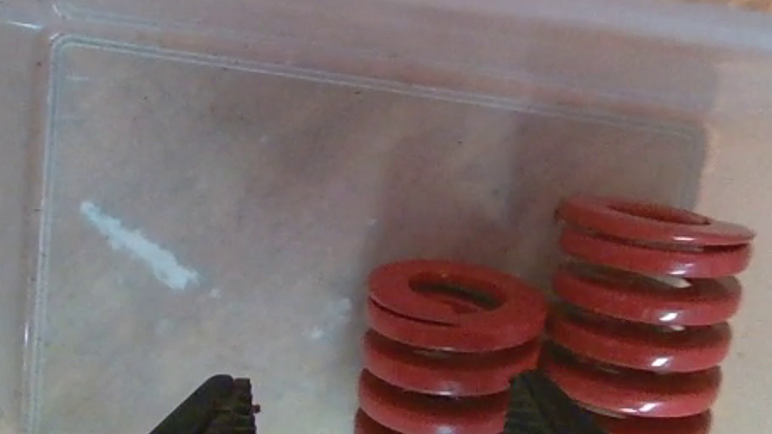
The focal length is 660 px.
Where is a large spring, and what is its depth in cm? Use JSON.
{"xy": [647, 285], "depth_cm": 10.4}
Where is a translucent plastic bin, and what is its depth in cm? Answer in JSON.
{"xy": [136, 148], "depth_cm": 12.7}
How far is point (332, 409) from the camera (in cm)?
13.6
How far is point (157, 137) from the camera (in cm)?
12.7
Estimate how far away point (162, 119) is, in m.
0.13
